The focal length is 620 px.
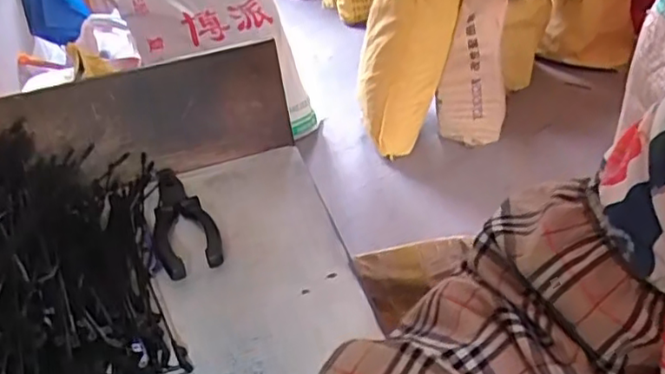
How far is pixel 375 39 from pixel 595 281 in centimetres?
175.0

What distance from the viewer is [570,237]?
11.58 inches

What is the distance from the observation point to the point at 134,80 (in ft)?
1.910

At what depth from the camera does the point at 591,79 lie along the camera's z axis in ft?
7.787

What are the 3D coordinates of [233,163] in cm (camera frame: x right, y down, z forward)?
(-10.0, -2.4, 63.4)

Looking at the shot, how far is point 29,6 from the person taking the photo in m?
2.469

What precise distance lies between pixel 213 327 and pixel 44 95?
0.284 m

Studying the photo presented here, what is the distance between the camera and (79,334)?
0.398 m

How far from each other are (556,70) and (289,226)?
213.3 cm

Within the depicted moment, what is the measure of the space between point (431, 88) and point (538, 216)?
171.8cm

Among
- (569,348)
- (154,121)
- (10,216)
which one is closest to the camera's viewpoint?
(569,348)

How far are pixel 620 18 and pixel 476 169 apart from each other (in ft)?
3.212

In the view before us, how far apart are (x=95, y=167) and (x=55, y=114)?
0.065 m

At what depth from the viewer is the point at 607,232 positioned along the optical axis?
0.287m

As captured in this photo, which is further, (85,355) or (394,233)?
(394,233)

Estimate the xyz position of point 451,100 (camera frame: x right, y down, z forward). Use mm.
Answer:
(390, -286, 2056)

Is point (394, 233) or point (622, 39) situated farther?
point (622, 39)

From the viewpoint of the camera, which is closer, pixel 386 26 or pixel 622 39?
pixel 386 26

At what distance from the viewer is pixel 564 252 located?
0.945 feet

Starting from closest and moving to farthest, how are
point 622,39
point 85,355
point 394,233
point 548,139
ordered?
point 85,355 < point 394,233 < point 548,139 < point 622,39

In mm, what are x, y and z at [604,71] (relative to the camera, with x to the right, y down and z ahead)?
(1039, -441, 2382)

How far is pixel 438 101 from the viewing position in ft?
6.866

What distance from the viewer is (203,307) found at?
45.3cm
